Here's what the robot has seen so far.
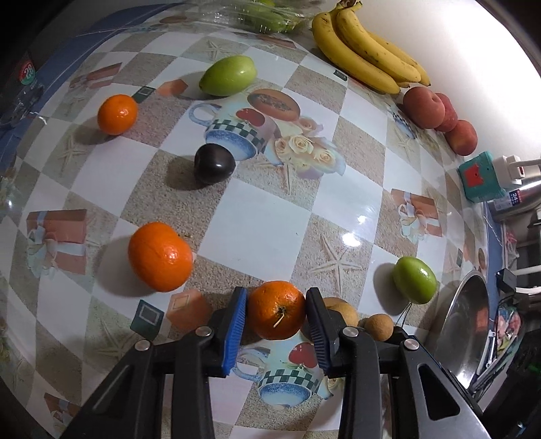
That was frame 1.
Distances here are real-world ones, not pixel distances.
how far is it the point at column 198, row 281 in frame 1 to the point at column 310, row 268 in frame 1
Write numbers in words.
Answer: eight centimetres
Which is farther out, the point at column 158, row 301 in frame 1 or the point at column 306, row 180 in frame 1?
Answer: the point at column 306, row 180 in frame 1
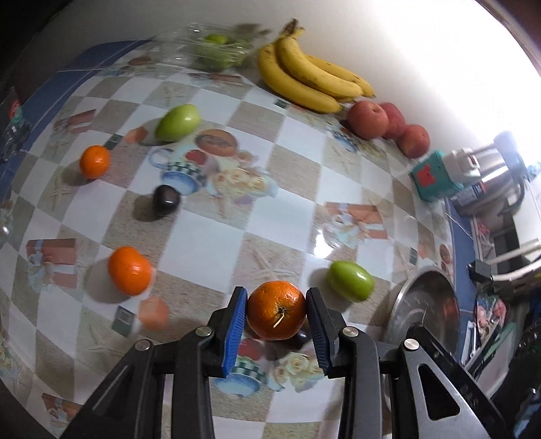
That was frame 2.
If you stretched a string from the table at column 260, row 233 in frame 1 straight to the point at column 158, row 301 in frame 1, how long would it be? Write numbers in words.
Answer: nine centimetres
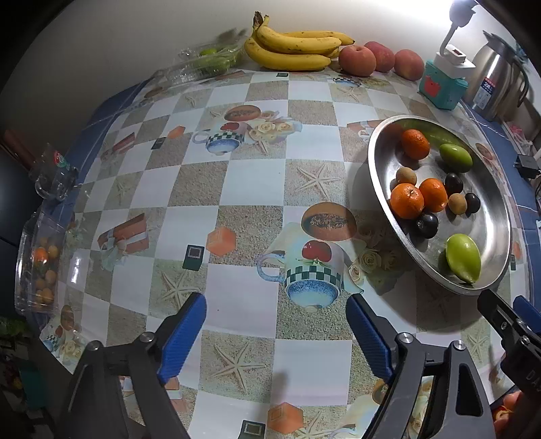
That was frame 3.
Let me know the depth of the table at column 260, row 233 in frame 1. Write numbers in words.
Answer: fifteen centimetres
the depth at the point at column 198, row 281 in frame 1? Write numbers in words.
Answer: thirteen centimetres
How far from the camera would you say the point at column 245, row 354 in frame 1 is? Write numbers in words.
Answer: thirteen centimetres
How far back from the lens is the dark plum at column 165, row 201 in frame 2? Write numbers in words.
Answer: sixteen centimetres
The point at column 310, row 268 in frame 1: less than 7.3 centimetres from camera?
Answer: no
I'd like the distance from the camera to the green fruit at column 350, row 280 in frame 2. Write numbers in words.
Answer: nineteen centimetres
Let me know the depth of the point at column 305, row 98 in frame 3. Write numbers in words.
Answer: twenty-six centimetres
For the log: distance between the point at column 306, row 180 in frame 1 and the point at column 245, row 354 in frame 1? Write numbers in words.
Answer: fourteen centimetres
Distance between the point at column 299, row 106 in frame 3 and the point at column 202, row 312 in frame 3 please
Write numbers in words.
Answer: twenty-nine centimetres
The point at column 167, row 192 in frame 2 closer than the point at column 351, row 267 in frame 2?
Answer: yes
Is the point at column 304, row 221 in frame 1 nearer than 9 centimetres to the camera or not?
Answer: no
